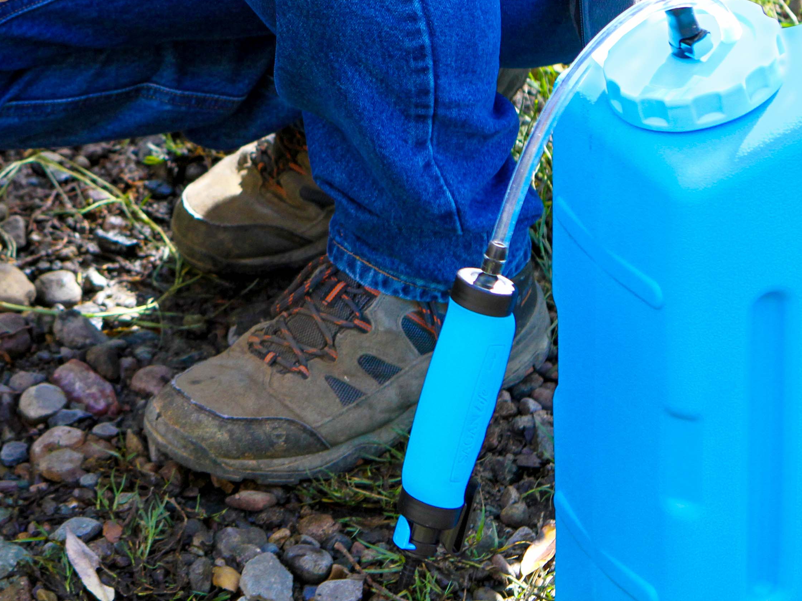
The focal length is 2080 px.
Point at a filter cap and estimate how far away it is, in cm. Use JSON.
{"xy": [696, 81], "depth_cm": 119.8}
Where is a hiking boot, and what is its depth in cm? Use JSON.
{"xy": [316, 380], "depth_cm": 159.5}
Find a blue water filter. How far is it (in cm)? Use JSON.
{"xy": [454, 413], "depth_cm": 123.2}
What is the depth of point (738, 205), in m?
1.180
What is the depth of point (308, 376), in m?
1.597
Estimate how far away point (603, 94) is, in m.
1.238
